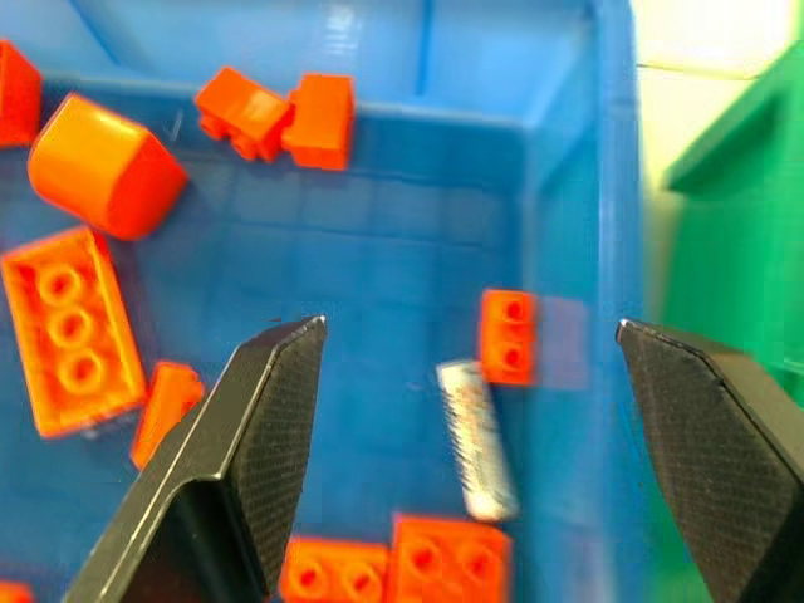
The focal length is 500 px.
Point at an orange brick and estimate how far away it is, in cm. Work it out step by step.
Position in the image: (82, 367)
Edge pixels: (49, 238), (95, 421)
Size in the image = √((95 − 49)² + (421 − 238)²) = 189 px
Real size ≈ 6.6 cm
Distance from the camera = focal length × real size ÷ size in the image = 500 × 6.6 ÷ 189 = 17.5 cm
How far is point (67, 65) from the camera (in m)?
0.184
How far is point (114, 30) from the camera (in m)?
0.169
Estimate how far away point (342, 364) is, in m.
0.175
